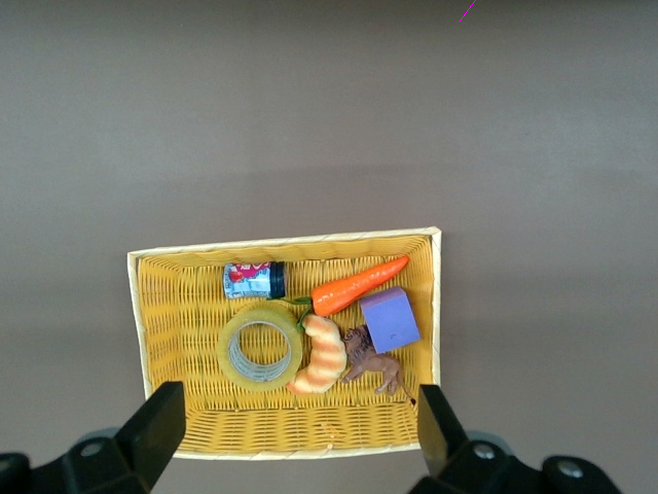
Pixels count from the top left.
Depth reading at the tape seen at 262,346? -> 571 mm
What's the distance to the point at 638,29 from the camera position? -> 518 mm
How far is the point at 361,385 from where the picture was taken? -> 568 mm
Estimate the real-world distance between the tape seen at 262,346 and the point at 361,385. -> 152 mm
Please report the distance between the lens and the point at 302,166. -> 541 mm
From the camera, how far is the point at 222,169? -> 542 mm
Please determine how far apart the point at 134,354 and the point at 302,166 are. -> 364 mm
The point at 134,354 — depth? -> 573 mm
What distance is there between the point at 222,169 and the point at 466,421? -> 501 mm
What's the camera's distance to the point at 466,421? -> 579 mm
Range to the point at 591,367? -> 569 mm
